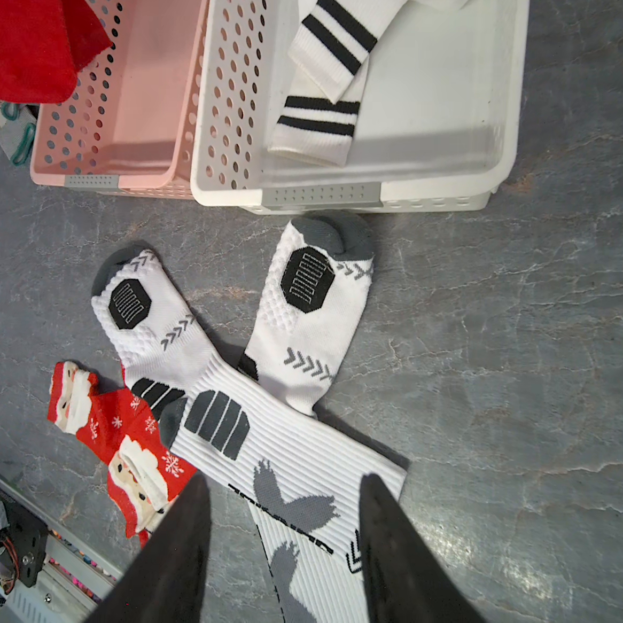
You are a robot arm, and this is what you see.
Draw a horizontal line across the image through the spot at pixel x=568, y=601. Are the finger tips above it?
yes

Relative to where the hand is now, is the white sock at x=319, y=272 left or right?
right

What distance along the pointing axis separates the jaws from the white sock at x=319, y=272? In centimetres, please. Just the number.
21.3

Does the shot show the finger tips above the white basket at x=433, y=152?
no

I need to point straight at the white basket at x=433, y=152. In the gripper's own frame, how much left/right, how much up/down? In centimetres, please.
right by 11.2 / up by 5.6

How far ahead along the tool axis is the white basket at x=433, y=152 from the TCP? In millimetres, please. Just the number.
225

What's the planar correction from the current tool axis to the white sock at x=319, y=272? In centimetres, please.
right by 3.0 / down by 3.1

